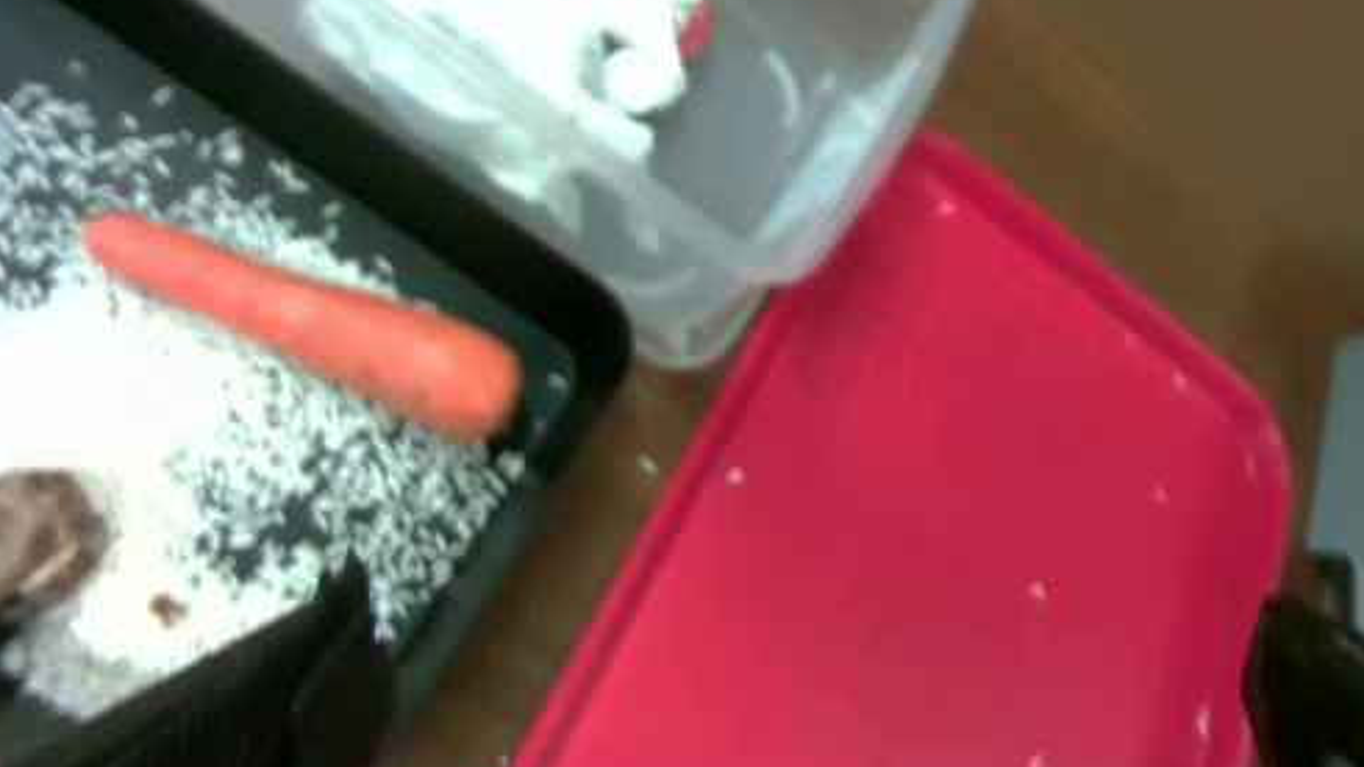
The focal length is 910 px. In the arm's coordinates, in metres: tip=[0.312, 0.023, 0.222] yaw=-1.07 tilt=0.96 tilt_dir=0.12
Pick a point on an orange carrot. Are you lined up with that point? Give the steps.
Orange carrot: at (404, 354)
Going straight down, the gripper lands at: (463, 683)
Gap right in the image ≈ -0.037 m
Gap up in the image ≈ 0.093 m
Image right, in the arm's axes = (cos(yaw), sin(yaw)) = (cos(-1.07), sin(-1.07)) = (0.480, -0.877)
Image up, in the arm's axes = (-sin(yaw), cos(yaw)) = (0.877, 0.480)
Move = gap right × image right + gap up × image up = -0.037 × (0.480, -0.877) + 0.093 × (0.877, 0.480) = (0.064, 0.077) m
Goal = tip + move = (0.312, 0.023) + (0.064, 0.077) = (0.376, 0.100) m
Length of the move = √(0.064² + 0.077²) = 0.100 m
Lined up (within 0.02 m)? 0.100 ≥ 0.02, so no
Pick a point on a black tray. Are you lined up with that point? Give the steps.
Black tray: at (45, 1)
Going straight down, the gripper lands at: (463, 683)
Gap right in the image ≈ -0.161 m
Gap up in the image ≈ 0.201 m
Image right, in the arm's axes = (cos(yaw), sin(yaw)) = (cos(-1.07), sin(-1.07)) = (0.480, -0.877)
Image up, in the arm's axes = (-sin(yaw), cos(yaw)) = (0.877, 0.480)
Move = gap right × image right + gap up × image up = -0.161 × (0.480, -0.877) + 0.201 × (0.877, 0.480) = (0.099, 0.238) m
Goal = tip + move = (0.312, 0.023) + (0.099, 0.238) = (0.411, 0.261) m
Length of the move = √(0.099² + 0.238²) = 0.258 m
Lined up (within 0.02 m)? 0.258 ≥ 0.02, so no
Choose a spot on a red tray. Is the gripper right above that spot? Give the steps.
Red tray: at (920, 629)
Going straight down, the gripper lands at: (463, 683)
Gap right in the image ≈ 0.174 m
Gap up in the image ≈ 0.024 m
Image right, in the arm's axes = (cos(yaw), sin(yaw)) = (cos(-1.07), sin(-1.07)) = (0.480, -0.877)
Image up, in the arm's axes = (-sin(yaw), cos(yaw)) = (0.877, 0.480)
Move = gap right × image right + gap up × image up = 0.174 × (0.480, -0.877) + 0.024 × (0.877, 0.480) = (0.105, -0.141) m
Goal = tip + move = (0.312, 0.023) + (0.105, -0.141) = (0.417, -0.118) m
Length of the move = √(0.105² + (-0.141)²) = 0.176 m
Lined up (within 0.02 m)? 0.176 ≥ 0.02, so no
